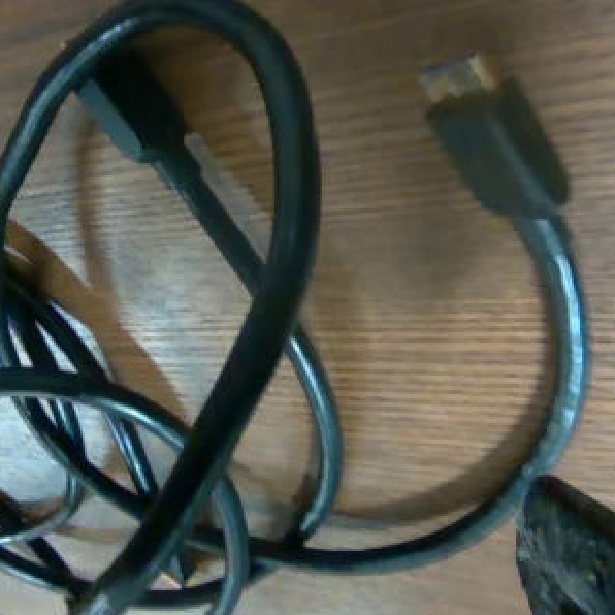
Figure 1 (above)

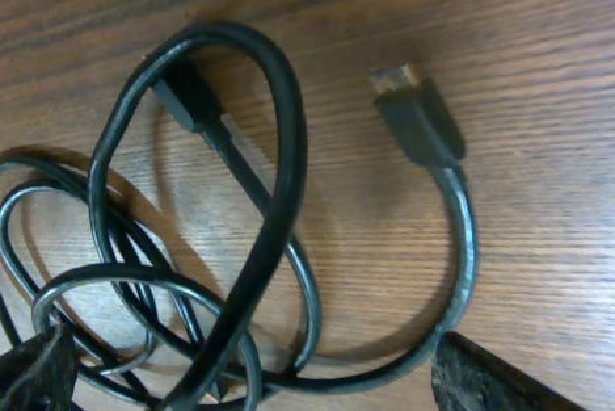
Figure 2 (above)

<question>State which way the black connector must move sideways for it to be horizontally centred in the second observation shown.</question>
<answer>Left.</answer>
